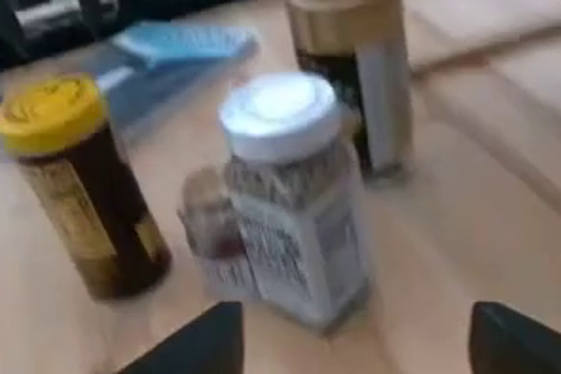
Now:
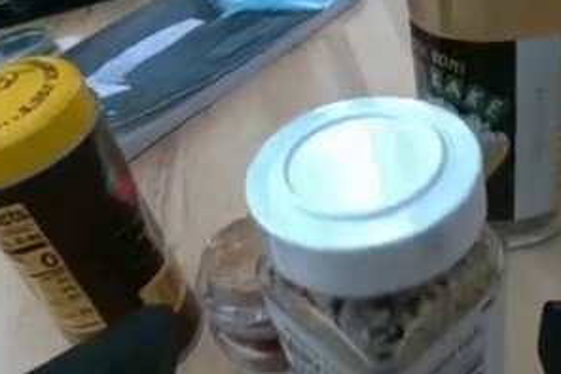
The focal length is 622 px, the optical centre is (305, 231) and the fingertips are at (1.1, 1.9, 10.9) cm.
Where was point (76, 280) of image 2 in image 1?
[98, 216]
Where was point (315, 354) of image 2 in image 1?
[261, 214]
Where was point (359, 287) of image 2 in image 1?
[286, 155]
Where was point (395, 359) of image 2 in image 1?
[304, 201]
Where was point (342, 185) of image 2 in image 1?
[274, 106]
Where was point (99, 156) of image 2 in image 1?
[112, 138]
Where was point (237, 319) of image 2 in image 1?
[208, 224]
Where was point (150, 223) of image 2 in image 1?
[139, 184]
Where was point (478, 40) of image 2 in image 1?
[335, 55]
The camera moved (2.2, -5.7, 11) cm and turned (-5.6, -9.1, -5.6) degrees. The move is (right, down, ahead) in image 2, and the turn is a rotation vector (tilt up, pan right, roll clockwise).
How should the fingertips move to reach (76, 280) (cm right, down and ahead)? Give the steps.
Same point in image 1: (98, 216)
Lens distortion: small
With the camera's turn undone = (98, 216) rotated by (5.6, 9.1, 5.6) degrees = (207, 142)
Disparity in y = 142 − 280 = -138 px
Pixels from centre = 142 − 231 = -89 px
Depth = (focal length × move down − pixels from centre × move ahead) ÷ disparity = (622 × (-5.7) − (-89) × 11) ÷ (-138) = (-3545.4 − (-979)) ÷ (-138) = -2566.4 ÷ (-138) = 18.6 cm
Right of the camera = (x − centre x) × depth ÷ focal length = (76 − 305) × 18.6 ÷ 622 = -6.8 cm
Down from the camera = (y − centre y) × depth ÷ focal length = (280 − 231) × 18.6 ÷ 622 = 1.5 cm
Offset = (right, down, depth) − fingertips = (-6.8, 1.5, 18.6) − (1.1, 1.9, 10.9) = (-7.9, -0.4, 7.7) cm
Between the fingers? no
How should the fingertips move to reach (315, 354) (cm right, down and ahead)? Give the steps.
Same point in image 1: (261, 214)
Lens distortion: small
With the camera's turn undone = (261, 214) rotated by (5.6, 9.1, 5.6) degrees = (365, 153)
Disparity in y = 153 − 354 = -201 px
Pixels from centre = 153 − 231 = -78 px
Depth = (focal length × move down − pixels from centre × move ahead) ÷ disparity = (622 × (-5.7) − (-78) × 11) ÷ (-201) = (-3545.4 − (-858)) ÷ (-201) = -2687.4 ÷ (-201) = 13.4 cm
Right of the camera = (x − centre x) × depth ÷ focal length = (315 − 305) × 13.4 ÷ 622 = 0.2 cm
Down from the camera = (y − centre y) × depth ÷ focal length = (354 − 231) × 13.4 ÷ 622 = 2.6 cm
Offset = (right, down, depth) − fingertips = (0.2, 2.6, 13.4) − (1.1, 1.9, 10.9) = (-0.9, 0.7, 2.5) cm
Between the fingers? no
